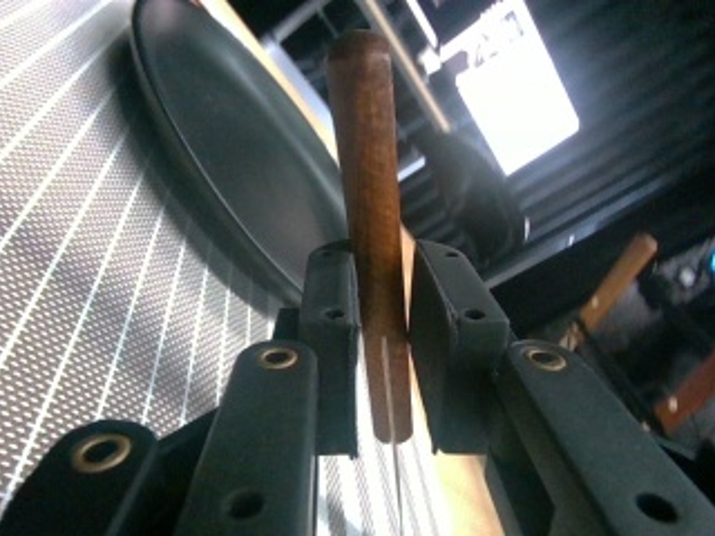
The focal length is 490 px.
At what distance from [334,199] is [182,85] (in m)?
0.136

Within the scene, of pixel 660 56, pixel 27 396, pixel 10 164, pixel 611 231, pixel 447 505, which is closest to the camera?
pixel 27 396

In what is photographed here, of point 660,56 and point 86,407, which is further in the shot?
point 660,56

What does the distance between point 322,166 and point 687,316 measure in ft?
5.123

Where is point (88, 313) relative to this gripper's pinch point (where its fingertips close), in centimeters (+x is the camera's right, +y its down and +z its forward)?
(-7.9, 0.5, 1.7)

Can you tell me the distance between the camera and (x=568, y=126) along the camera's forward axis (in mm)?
2142

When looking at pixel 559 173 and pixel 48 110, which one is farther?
pixel 559 173

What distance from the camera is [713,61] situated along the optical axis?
2.035 metres

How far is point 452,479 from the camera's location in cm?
30.8

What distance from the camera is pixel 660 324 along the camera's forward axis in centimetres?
159.4

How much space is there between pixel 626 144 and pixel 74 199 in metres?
2.464

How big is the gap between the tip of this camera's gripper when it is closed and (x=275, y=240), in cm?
15.2

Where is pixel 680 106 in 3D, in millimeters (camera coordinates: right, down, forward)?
(1377, -693, 2117)

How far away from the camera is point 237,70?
31.9cm

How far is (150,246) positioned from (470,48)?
2067mm

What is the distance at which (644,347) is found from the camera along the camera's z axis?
1598mm

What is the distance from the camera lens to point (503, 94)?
6.776ft

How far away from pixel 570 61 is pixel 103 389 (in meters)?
2.305

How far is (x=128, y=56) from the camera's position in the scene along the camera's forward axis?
0.230m

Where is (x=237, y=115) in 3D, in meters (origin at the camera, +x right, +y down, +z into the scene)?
(-0.076, -0.097, 0.304)

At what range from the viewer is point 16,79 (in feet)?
0.502

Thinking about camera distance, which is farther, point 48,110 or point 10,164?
point 48,110

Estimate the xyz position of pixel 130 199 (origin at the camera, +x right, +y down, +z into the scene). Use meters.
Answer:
(-0.083, -0.025, 0.173)

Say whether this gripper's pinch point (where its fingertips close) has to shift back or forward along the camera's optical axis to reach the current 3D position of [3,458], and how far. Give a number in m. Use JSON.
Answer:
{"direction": "back", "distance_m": 0.020}

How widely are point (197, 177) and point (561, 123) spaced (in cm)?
225.6

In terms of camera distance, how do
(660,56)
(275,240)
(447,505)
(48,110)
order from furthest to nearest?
(660,56)
(447,505)
(275,240)
(48,110)

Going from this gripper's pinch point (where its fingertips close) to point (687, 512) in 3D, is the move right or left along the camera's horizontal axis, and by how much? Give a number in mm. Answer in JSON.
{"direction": "right", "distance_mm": 26}
